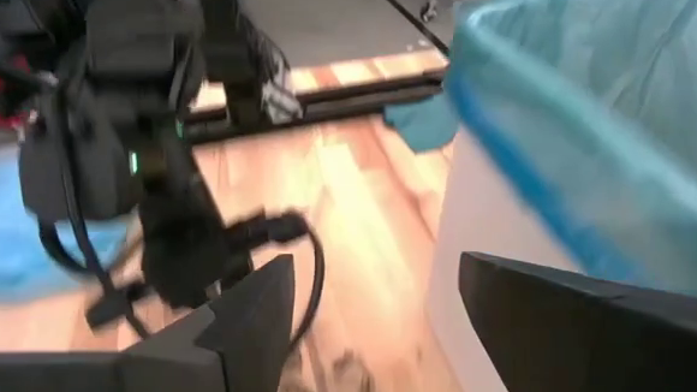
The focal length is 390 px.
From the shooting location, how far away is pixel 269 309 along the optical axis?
0.270ft

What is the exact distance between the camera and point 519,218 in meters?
0.20

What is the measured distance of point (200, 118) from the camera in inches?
23.54

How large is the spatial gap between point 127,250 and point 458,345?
0.37m

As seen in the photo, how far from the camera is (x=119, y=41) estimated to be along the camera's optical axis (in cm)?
26.5

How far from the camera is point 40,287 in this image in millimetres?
403

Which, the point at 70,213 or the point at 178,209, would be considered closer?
the point at 70,213

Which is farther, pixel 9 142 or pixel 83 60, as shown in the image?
pixel 9 142

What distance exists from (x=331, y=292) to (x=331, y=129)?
0.29 m

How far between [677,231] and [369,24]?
9.333ft

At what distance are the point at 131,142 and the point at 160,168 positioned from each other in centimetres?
3.4

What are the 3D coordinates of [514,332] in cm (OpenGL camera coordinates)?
(3.3, -2.7, -7.6)

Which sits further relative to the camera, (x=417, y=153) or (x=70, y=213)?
(x=417, y=153)

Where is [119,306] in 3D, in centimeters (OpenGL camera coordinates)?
(-17.2, -8.3, -28.6)

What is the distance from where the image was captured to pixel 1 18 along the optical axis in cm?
187.2

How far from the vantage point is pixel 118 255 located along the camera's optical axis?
440mm

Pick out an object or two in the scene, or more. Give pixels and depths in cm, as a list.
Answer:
- teal bag [590, 162]: 13.4 cm

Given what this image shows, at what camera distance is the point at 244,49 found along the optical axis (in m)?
0.50
